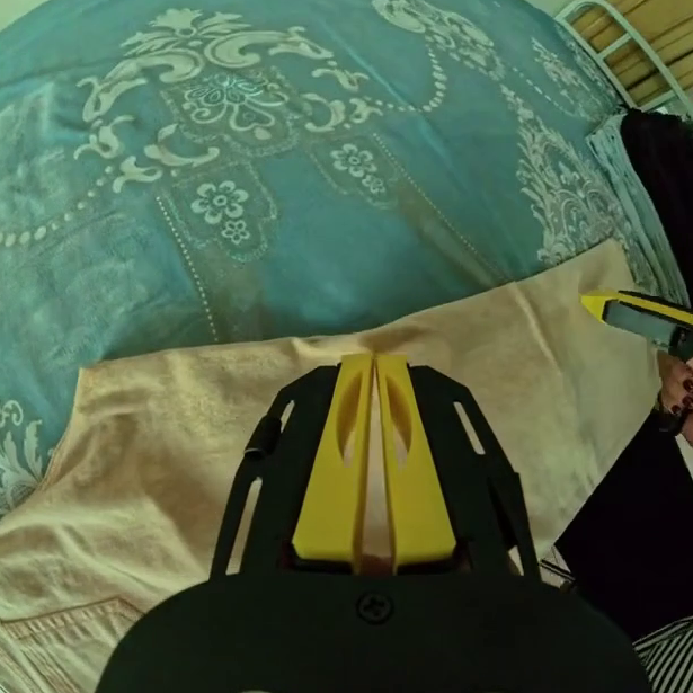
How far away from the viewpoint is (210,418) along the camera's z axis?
147mm

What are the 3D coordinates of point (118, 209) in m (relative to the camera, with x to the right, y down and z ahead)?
(-0.135, -0.082, 0.151)

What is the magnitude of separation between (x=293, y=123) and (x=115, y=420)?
0.699 feet

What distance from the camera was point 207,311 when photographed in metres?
0.161

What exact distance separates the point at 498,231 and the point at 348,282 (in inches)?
5.52

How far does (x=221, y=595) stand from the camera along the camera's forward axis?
0.152ft

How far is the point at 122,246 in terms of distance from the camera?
0.150 meters

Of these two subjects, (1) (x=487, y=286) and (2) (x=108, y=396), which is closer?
(2) (x=108, y=396)

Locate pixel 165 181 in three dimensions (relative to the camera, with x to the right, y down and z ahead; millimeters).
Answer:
(-110, -99, 159)

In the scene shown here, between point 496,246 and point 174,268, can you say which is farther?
point 496,246

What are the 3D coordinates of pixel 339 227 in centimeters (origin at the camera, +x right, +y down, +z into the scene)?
(-0.5, -7.3, 18.7)

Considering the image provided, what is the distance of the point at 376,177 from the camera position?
7.88 inches

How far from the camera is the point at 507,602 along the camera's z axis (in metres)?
0.041

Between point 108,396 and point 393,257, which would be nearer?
point 108,396

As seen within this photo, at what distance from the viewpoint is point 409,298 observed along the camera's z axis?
7.61 inches

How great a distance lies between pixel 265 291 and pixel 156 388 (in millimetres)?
77

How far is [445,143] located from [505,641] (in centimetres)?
29.4

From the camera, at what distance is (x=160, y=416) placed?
0.466 feet

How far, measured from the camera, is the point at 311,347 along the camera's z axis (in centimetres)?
16.3

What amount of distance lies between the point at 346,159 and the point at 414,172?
0.168 feet

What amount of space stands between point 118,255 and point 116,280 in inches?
0.57
